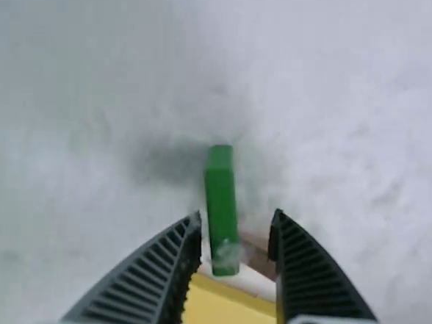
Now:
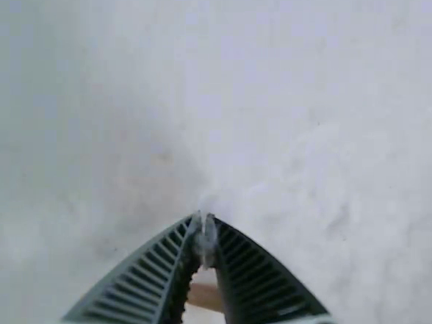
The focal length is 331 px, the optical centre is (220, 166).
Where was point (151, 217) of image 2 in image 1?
[196, 155]
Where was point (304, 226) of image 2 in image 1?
[349, 196]
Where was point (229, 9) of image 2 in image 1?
out of view
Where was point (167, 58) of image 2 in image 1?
out of view
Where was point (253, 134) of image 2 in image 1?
[327, 89]
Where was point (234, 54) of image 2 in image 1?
out of view
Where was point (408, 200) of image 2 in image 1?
out of view
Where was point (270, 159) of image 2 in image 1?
[337, 121]
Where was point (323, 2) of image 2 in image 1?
out of view
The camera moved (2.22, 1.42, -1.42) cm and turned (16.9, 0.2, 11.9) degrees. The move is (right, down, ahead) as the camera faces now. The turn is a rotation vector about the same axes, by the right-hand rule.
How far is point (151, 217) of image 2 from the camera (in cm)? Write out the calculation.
Match in image 1: (196, 155)
Lens distortion: small
Corrected for the turn = (196, 155) rotated by (-16.9, -0.2, -11.9) degrees = (203, 260)
Shift in x = 203 - 151 = 52 px
Pixels from centre = 203 - 220 = -17 px
Depth = (focal length * move right - pixels from centre * move ahead) / shift = (331 * 2.22 - (-17) * (-1.42)) / 52 = (734.82 - 24.14) / 52 = 710.68 / 52 = 13.7 cm
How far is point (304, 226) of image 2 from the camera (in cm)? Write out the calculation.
Match in image 1: (349, 196)
Lens distortion: small
Corrected for the turn = (349, 196) rotated by (-16.9, -0.2, -11.9) degrees = (370, 269)
Shift in x = 370 - 304 = 66 px
Pixels from centre = 370 - 220 = 150 px
Depth = (focal length * move right - pixels from centre * move ahead) / shift = (331 * 2.22 - 150 * (-1.42)) / 66 = (734.82 - (-213)) / 66 = 947.82 / 66 = 14.4 cm
